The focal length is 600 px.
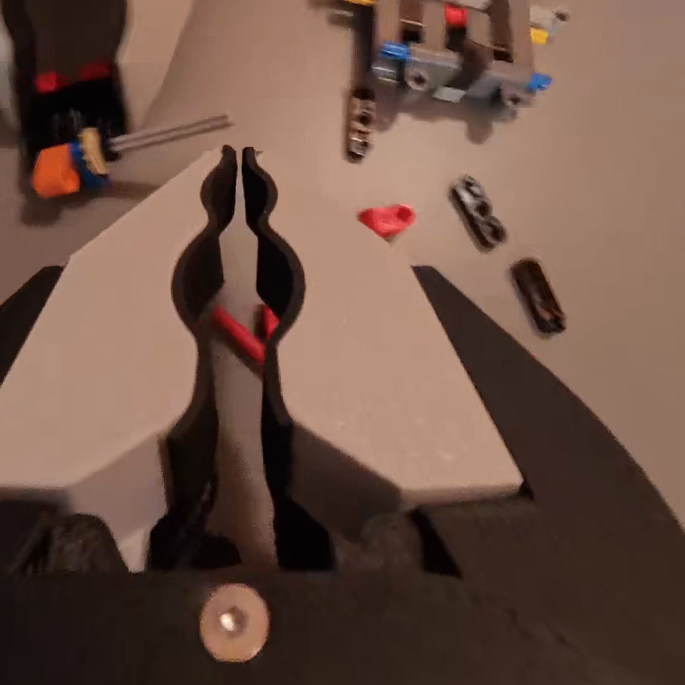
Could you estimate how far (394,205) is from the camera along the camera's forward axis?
7.14 inches

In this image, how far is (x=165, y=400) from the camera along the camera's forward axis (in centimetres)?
7.3

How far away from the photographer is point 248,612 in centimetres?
5.8

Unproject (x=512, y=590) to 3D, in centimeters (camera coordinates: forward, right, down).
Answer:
(6.5, 1.4, 2.1)

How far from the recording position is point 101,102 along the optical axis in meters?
0.14

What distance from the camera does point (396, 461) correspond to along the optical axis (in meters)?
0.07

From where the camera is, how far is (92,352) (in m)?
0.08

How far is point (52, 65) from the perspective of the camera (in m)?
0.15

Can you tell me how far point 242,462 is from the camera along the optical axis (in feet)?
0.53

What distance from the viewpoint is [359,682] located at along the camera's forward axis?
2.13 inches
